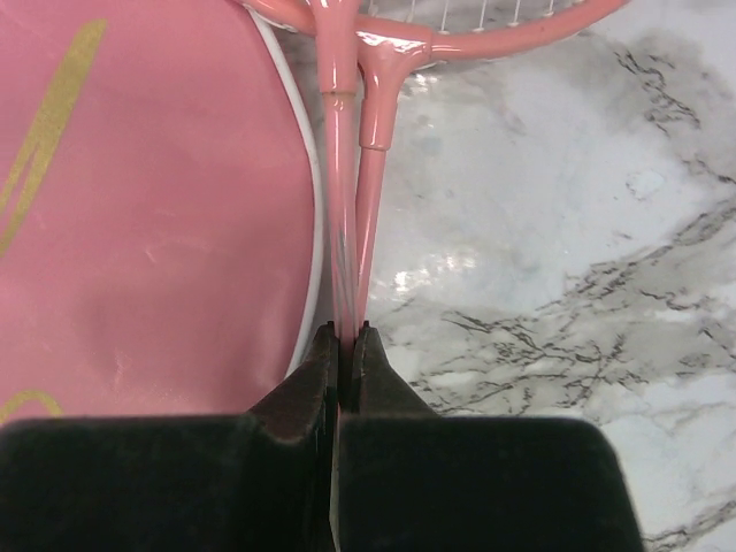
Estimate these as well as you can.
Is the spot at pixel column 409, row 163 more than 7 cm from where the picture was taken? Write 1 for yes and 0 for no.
1
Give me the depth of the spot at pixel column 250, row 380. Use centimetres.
16.0
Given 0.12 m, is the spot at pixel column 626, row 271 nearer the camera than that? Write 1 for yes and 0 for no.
0
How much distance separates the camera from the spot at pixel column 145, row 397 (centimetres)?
15.7
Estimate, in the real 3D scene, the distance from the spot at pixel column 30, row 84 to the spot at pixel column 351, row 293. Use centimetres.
10.6
